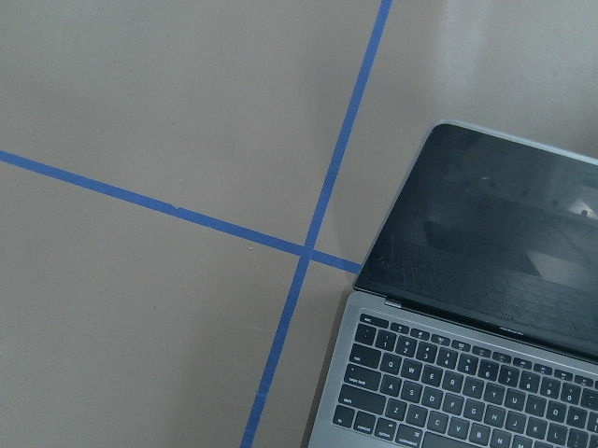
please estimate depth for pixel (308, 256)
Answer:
414 millimeters
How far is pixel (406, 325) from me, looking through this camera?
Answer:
400 millimeters
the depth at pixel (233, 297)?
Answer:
410 millimeters
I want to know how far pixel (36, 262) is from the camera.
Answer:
415 millimeters
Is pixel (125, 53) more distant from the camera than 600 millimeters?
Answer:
no
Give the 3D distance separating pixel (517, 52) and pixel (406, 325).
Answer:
293 millimeters
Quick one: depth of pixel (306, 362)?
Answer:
403 millimeters
